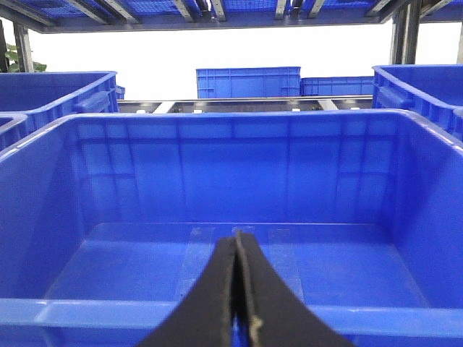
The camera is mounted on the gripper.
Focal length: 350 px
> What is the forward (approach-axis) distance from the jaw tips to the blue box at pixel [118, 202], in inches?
Approximately 13.3 inches.
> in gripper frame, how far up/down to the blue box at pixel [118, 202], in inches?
Down by 5.7 inches.
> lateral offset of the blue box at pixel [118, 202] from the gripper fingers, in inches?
Left by 6.0 inches.
